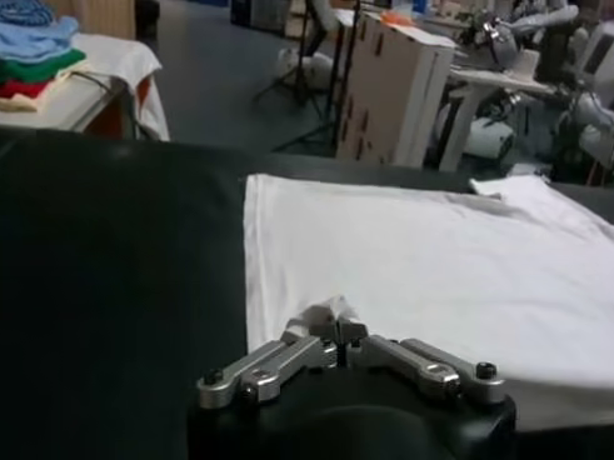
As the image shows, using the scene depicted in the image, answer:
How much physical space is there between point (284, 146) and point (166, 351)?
2334mm

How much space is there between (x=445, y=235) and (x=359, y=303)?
18.0 cm

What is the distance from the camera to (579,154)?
2041 millimetres

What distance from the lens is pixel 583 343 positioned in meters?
0.369

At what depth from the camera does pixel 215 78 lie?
365.7 cm

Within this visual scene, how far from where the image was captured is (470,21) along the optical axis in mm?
2846

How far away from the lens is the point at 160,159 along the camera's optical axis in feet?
1.778

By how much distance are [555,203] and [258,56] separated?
4406 mm

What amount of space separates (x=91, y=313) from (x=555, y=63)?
2.911m

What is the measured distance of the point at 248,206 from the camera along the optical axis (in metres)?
0.478

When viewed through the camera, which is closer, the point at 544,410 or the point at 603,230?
the point at 544,410

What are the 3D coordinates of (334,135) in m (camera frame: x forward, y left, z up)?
(2.477, -0.169, 0.569)

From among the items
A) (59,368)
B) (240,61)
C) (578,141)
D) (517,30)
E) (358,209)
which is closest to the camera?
(59,368)

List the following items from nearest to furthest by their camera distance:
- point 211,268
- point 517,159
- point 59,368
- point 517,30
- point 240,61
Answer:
1. point 59,368
2. point 211,268
3. point 517,30
4. point 517,159
5. point 240,61

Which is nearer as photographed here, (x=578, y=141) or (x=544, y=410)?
(x=544, y=410)

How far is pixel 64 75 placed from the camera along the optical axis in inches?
28.55

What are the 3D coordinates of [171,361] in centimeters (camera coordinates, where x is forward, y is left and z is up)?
(30.3, 9.9, -9.6)

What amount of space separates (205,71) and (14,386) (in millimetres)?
3874

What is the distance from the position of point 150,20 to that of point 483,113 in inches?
154.17

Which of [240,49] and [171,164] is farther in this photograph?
[240,49]

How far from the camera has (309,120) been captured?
3.095 m

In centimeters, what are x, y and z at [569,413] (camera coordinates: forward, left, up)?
(31.0, -20.6, -14.3)

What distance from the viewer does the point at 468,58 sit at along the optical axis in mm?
1539
